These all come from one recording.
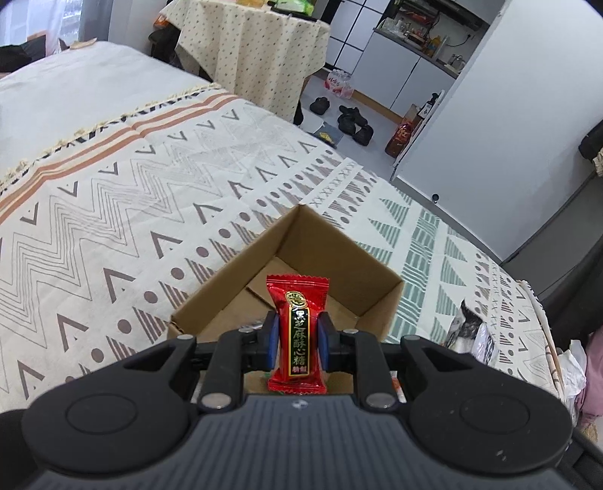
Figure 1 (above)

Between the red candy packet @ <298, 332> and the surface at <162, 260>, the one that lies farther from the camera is the surface at <162, 260>.
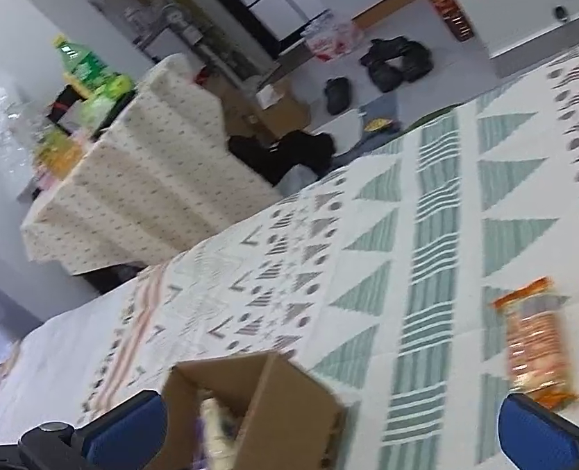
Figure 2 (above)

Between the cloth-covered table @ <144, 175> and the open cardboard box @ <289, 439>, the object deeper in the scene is the cloth-covered table.
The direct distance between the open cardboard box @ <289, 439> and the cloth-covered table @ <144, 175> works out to eighty-four centimetres.
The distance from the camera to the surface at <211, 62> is three hundred twenty-one centimetres.
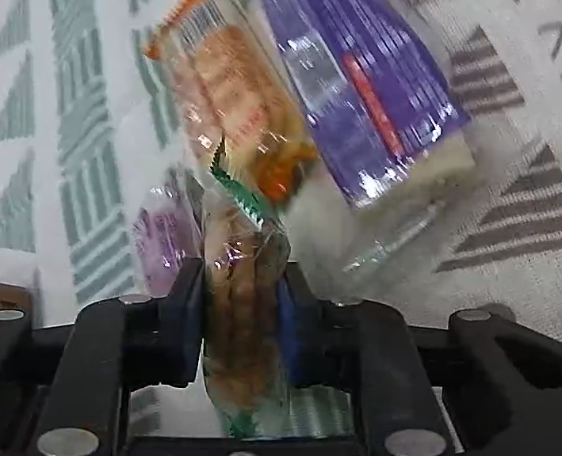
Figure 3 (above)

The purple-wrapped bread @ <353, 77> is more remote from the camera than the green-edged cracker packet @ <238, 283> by four centimetres.
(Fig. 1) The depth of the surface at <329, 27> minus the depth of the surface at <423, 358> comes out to seventy centimetres.
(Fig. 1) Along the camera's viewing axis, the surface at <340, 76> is two hundred twenty-one centimetres out.
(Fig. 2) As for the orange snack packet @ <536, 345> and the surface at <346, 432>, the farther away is the surface at <346, 432>.
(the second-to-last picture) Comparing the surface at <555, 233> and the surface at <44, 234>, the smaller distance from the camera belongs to the surface at <555, 233>.
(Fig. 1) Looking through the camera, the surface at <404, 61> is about one hundred ninety-nine centimetres away.
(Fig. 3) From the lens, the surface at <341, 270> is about nineteen centimetres away.
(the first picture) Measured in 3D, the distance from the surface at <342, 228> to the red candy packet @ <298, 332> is thirty-seven centimetres.
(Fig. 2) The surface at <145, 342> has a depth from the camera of eighty-four centimetres.
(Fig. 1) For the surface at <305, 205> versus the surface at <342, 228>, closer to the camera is the surface at <305, 205>.
